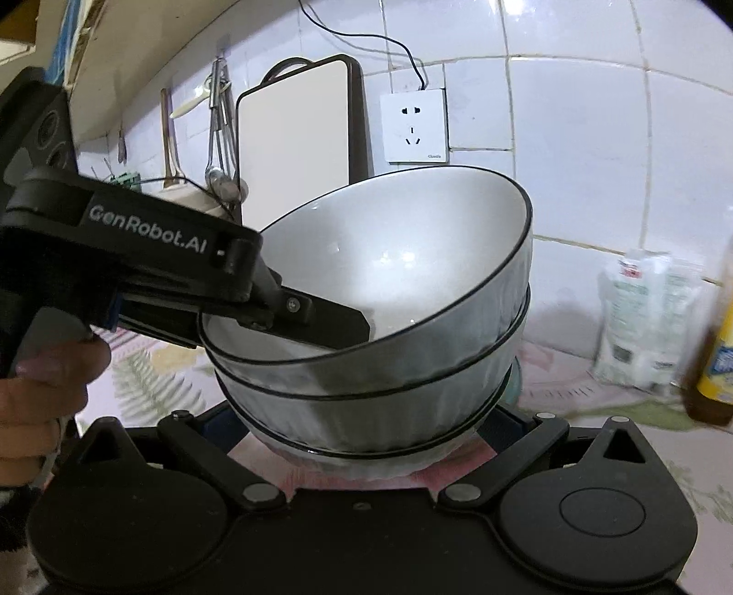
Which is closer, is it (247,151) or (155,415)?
(155,415)

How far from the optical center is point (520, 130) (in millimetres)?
295

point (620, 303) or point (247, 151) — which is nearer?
point (620, 303)

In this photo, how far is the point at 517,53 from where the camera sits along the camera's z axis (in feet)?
0.816

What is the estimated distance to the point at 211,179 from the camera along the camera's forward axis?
54.4cm

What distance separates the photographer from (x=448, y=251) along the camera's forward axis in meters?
0.142

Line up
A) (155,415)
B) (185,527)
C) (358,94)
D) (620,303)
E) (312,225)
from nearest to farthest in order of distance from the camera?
(185,527) < (312,225) < (620,303) < (155,415) < (358,94)

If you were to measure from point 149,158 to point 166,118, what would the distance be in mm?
271

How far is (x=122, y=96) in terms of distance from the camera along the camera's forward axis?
861mm

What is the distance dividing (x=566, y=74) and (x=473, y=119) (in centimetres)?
12.4

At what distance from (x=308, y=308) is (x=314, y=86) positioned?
428 millimetres

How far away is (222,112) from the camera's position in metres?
0.540

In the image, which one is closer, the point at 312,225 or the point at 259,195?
the point at 312,225

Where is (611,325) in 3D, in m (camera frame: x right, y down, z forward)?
(0.257, 0.007, 0.284)

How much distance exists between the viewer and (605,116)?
0.227 m

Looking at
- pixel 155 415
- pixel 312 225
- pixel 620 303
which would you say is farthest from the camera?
pixel 155 415

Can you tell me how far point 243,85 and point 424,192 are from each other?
1.896 feet

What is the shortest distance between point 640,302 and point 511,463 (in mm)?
313

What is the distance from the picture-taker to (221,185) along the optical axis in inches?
21.52

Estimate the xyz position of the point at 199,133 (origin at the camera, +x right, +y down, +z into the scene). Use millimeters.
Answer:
(-377, -432, 648)

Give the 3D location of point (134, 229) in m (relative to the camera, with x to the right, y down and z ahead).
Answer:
(-0.056, -0.022, 0.068)

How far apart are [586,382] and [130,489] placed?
0.392 metres

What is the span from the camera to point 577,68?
219mm
